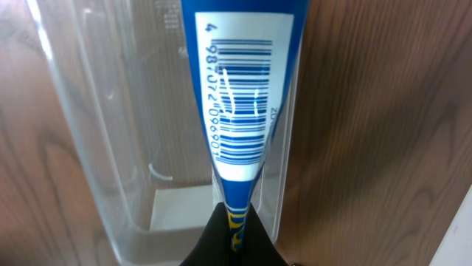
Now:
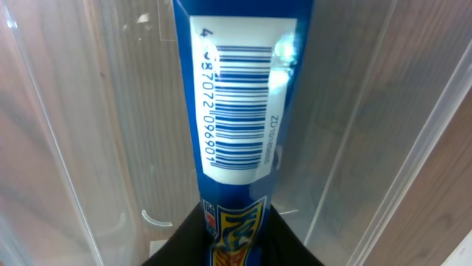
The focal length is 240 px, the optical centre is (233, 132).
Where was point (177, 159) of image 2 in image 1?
[173, 120]
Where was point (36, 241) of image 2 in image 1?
[75, 186]
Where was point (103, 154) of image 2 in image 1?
[121, 114]
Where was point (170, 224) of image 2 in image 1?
[171, 177]
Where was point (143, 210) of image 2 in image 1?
[150, 163]
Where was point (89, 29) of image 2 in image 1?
[112, 27]
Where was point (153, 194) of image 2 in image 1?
[156, 150]
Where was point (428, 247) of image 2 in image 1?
[418, 224]
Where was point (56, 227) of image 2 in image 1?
[88, 175]
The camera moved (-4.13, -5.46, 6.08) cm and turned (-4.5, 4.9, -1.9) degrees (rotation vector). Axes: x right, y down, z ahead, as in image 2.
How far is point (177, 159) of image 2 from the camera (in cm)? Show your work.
Same point in image 1: (173, 120)
Lens distortion: small
Corrected for the turn = (173, 120) rotated by (4.5, -4.9, 1.9) degrees = (151, 98)
Disparity in y = 98 - 159 = -61 px
Pixels from centre = 98 - 132 = -34 px
Depth = (focal length × move down - pixels from centre × move ahead) / disparity = (240 × (-5.46) - (-34) × 6.08) / (-61) = (-1310.4 - (-206.72)) / (-61) = -1103.68 / (-61) = 18.1 cm
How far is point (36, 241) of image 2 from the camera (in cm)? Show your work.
Same point in image 1: (75, 186)
Lens distortion: small
Corrected for the turn = (75, 186) rotated by (4.5, -4.9, 1.9) degrees = (45, 163)
Disparity in y = 163 - 241 = -78 px
Pixels from centre = 163 - 132 = 31 px
Depth = (focal length × move down - pixels from centre × move ahead) / disparity = (240 × (-5.46) - 31 × 6.08) / (-78) = (-1310.4 - 188.48) / (-78) = -1498.88 / (-78) = 19.2 cm
